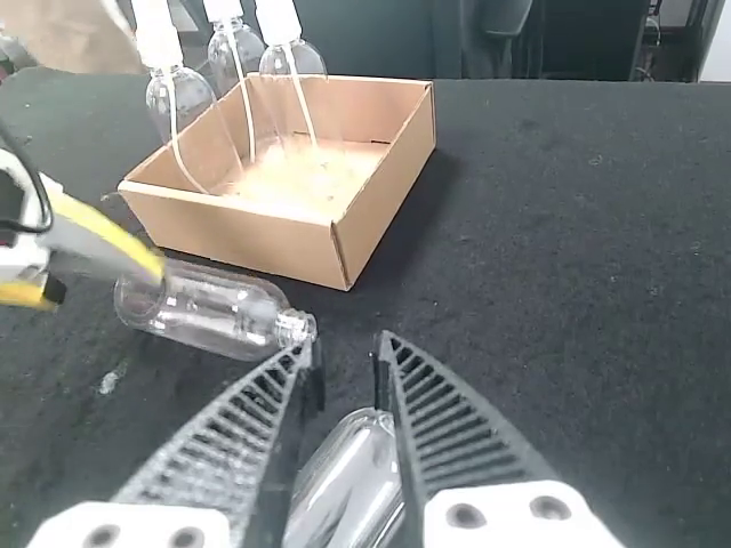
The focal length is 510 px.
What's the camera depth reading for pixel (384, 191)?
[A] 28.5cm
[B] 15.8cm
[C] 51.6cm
[A]
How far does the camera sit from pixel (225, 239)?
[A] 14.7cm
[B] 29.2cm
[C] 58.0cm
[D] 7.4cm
[B]
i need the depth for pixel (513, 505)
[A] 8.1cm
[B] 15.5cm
[A]
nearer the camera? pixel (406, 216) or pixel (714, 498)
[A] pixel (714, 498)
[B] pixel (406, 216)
[A]
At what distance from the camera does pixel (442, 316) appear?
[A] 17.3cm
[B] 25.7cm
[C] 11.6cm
[B]
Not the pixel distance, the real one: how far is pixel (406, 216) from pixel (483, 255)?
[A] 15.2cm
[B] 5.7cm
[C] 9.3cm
[B]
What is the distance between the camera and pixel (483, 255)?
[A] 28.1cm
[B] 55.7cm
[A]
